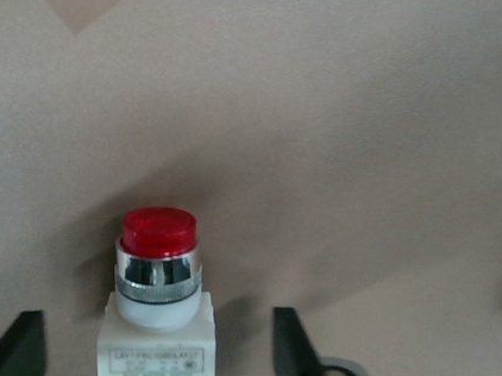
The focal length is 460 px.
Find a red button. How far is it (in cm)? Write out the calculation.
Position in the image: (155, 232)
Endpoints: (123, 233), (195, 233)
Apparent size = 195 - 123 = 72 px
True size ~ 2.2 cm
Depth = focal length * true size / apparent size = 460 * 2.2 / 72 = 14.1 cm
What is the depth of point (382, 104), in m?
0.152
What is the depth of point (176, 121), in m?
0.151
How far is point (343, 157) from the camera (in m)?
0.156
